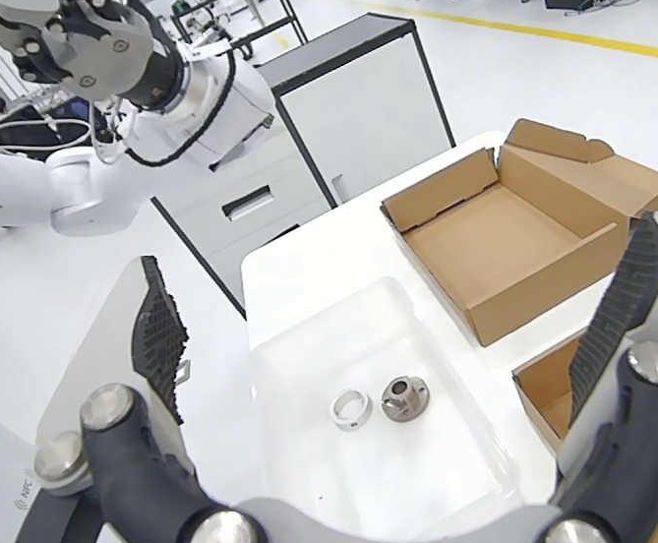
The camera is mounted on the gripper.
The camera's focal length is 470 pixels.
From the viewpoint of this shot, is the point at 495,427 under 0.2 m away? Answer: no
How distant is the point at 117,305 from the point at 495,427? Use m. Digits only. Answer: 0.448
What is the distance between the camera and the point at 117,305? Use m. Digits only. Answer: 0.108
